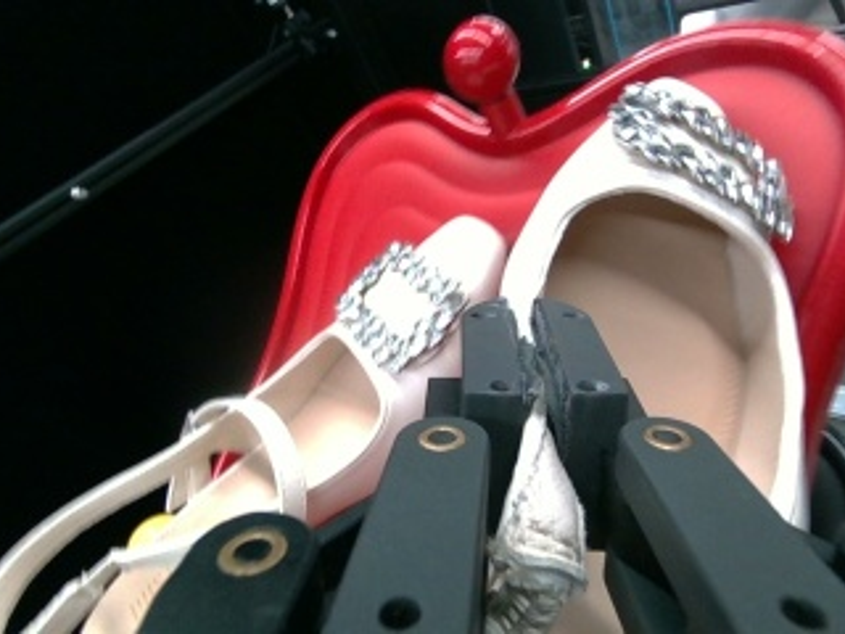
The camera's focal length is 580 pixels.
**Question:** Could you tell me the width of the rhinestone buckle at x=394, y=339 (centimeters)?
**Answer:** 4cm wide.

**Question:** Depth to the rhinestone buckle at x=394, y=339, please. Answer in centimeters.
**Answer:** 21cm or so.

